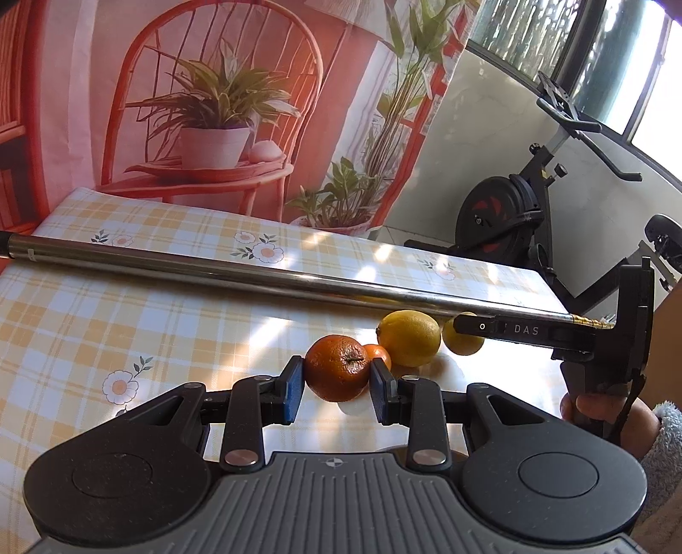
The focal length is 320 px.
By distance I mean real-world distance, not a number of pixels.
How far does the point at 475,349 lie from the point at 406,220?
4.471 feet

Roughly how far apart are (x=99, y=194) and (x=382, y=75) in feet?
2.190

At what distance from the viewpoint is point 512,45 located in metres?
1.066

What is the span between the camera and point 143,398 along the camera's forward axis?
20.3 cm

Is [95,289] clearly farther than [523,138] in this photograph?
No

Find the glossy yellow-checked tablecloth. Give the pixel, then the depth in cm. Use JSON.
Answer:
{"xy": [127, 315], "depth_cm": 25.0}

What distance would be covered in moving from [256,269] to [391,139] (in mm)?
718

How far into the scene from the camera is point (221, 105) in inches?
18.36

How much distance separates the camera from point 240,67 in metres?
0.436

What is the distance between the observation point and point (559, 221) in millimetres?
1158

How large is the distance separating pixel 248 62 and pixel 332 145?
334 millimetres

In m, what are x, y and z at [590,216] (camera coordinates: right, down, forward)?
(1.107, -0.312, 1.026)

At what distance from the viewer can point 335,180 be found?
0.835 m

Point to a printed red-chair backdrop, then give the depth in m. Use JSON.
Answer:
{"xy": [213, 106], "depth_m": 0.460}

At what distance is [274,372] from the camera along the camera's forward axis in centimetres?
26.4

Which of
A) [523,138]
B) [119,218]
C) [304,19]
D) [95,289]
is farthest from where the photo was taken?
[523,138]

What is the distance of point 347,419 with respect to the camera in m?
0.251

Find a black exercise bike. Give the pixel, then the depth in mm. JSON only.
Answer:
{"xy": [511, 212], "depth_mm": 1138}

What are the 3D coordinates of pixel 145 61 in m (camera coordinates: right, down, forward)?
(-0.284, -0.340, 0.321)

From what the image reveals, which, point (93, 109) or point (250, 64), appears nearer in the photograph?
point (93, 109)
